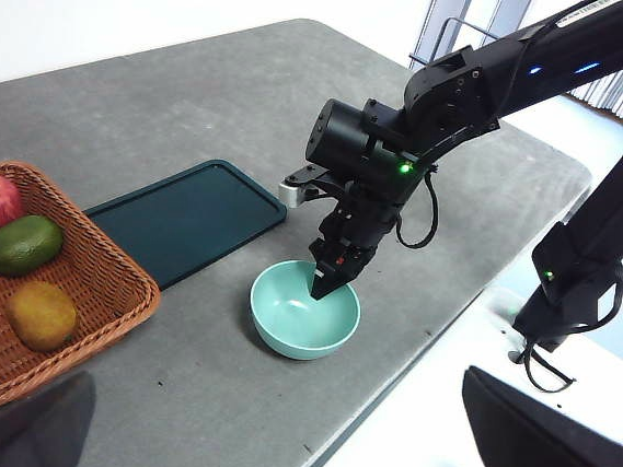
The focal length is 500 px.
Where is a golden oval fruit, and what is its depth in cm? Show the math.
Pixel: (41, 313)
Opposite edges: (17, 290), (67, 340)
Apparent span = √((67 − 17)² + (340 − 290)²) = 71 px
Physical span ≈ 6.8 cm
Depth = focal length × physical span ÷ apparent span = 500 × 6.8 ÷ 71 = 47.9 cm
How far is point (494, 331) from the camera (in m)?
0.625
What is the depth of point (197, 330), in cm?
55.4
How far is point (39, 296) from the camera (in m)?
0.477
